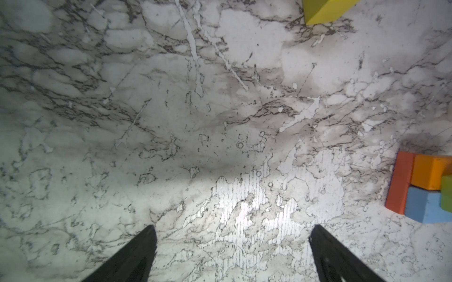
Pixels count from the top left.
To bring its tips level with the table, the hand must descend 52 mm.
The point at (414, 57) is 0 mm above the table.
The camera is 139 mm above the table.
